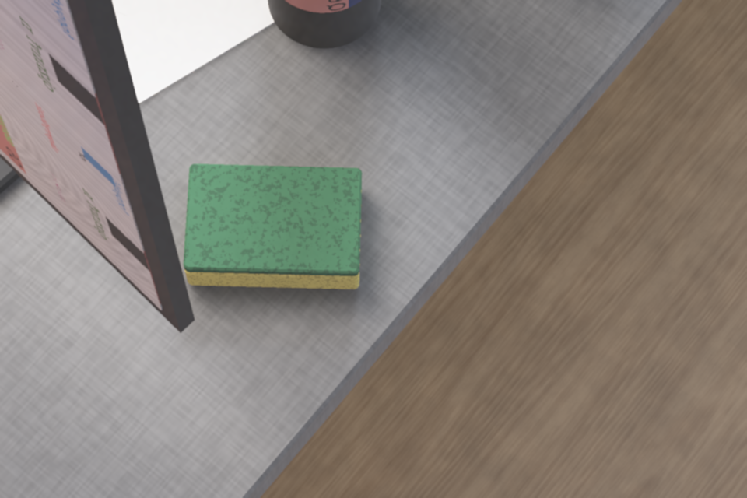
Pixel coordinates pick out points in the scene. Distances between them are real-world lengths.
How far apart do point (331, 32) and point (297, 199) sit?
0.315 feet

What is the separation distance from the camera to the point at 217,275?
34.20 inches

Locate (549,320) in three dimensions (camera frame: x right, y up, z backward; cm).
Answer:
(15.2, -6.1, -154.2)

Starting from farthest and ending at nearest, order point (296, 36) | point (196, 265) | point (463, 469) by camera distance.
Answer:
1. point (463, 469)
2. point (296, 36)
3. point (196, 265)

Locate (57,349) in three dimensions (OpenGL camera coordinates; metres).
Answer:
(-0.155, -0.049, -0.872)

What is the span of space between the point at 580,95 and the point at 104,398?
288 millimetres

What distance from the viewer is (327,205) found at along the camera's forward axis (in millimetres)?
872

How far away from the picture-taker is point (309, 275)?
0.865 meters

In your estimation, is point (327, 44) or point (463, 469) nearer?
point (327, 44)

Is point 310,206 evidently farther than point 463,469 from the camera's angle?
No

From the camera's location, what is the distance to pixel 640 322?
60.71 inches

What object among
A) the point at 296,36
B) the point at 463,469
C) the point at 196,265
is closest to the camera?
the point at 196,265

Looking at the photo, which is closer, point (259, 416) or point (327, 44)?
point (259, 416)

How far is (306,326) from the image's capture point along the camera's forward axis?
0.878m

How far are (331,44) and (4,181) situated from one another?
0.181 metres

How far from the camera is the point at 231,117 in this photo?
0.916 m

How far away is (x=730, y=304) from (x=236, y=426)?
30.91 inches

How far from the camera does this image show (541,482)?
1492 mm

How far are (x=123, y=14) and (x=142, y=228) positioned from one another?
1.109ft

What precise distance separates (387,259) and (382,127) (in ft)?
0.237

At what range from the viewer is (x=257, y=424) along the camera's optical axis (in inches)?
33.89

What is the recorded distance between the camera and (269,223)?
0.868 meters

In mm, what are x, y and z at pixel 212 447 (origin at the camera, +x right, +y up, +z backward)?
(-77, -95, -856)
